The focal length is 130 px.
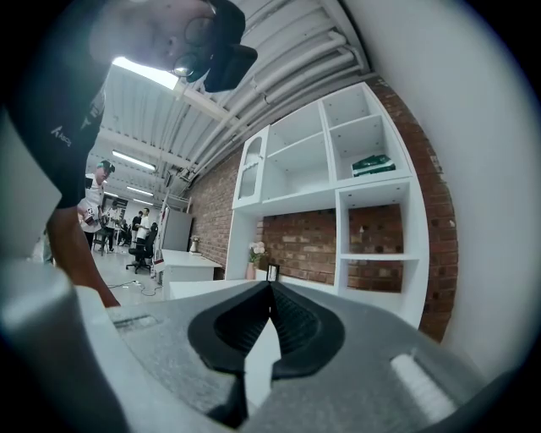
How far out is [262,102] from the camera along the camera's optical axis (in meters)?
1.236

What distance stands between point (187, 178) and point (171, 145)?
3.197 ft

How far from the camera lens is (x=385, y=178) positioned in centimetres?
35.5

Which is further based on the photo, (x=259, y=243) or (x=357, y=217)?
(x=259, y=243)

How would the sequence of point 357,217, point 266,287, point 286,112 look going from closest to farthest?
1. point 266,287
2. point 357,217
3. point 286,112

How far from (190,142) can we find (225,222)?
2.163 meters

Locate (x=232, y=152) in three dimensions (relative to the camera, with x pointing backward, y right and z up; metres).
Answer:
(-2.129, -0.677, 1.131)

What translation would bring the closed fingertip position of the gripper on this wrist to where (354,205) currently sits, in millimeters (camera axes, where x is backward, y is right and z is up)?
(-478, 437, 105)

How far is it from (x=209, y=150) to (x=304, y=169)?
208.6 cm

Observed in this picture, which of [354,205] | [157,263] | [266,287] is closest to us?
[266,287]

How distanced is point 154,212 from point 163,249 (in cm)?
471.8

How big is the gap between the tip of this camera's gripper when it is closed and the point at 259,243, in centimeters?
91.1

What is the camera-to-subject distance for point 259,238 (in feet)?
3.832

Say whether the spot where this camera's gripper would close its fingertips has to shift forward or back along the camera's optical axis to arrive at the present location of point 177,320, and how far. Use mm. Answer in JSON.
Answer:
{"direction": "back", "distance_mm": 65}

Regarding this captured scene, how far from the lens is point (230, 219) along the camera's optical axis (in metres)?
1.624

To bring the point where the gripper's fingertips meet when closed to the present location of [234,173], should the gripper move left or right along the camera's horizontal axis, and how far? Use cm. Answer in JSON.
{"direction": "left", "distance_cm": 53.6}

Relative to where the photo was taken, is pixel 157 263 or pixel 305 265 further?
pixel 157 263

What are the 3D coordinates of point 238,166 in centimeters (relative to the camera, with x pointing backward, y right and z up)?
(-183.5, -47.7, 74.3)

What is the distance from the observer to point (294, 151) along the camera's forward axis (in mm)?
763

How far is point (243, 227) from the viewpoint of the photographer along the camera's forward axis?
102.2 centimetres

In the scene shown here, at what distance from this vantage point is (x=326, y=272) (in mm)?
711

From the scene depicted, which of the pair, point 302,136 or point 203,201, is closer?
point 302,136

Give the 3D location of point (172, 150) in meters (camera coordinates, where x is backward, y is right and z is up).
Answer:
(-2.548, -2.439, 1.610)

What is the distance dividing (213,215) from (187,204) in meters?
1.962

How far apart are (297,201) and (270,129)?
2.207 ft

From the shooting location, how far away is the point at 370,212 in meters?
0.621

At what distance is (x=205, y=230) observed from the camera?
2.072m
